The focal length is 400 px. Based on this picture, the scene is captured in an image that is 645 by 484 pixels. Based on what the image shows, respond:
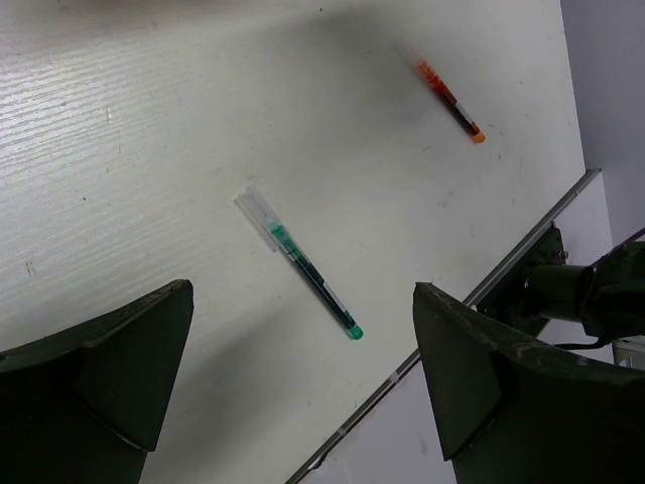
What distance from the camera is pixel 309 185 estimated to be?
0.897 ft

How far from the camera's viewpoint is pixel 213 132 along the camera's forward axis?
0.754ft

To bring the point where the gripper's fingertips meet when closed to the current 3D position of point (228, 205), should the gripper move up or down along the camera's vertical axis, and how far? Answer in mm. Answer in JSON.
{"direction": "up", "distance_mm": 41}

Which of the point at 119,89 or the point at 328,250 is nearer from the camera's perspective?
the point at 119,89

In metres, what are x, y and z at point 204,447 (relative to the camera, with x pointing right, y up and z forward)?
(-0.066, -0.119, 0.233)

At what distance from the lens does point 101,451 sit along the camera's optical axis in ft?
0.288

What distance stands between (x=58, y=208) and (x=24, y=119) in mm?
41

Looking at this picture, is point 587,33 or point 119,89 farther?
point 587,33

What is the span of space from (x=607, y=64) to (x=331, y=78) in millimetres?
481

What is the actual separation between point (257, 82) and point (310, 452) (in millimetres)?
255

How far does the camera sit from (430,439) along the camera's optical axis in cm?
36.3

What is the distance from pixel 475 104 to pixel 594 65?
0.293 m

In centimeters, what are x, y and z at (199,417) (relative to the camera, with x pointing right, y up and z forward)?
(-6.8, -10.1, 23.1)

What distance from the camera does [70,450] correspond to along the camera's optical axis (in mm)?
77

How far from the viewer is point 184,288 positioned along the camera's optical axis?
143 millimetres

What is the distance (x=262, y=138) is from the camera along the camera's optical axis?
249 mm

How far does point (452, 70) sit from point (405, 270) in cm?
19.5

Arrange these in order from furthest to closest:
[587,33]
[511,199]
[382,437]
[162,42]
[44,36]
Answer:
[587,33] → [511,199] → [382,437] → [162,42] → [44,36]

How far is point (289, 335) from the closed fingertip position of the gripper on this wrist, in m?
0.126

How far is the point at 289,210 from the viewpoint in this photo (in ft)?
0.866

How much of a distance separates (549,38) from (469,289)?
0.349m

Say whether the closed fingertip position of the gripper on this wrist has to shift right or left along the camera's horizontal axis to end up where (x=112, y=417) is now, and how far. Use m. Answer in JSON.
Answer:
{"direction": "left", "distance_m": 0.043}

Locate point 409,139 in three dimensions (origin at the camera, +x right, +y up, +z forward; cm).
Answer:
(8.0, 9.0, 33.5)

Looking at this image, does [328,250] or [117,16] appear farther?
[328,250]

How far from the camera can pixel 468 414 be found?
0.096 metres

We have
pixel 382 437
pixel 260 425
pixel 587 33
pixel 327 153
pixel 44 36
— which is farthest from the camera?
pixel 587 33

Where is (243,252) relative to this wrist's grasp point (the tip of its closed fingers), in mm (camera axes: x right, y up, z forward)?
(-39, 13, 95)
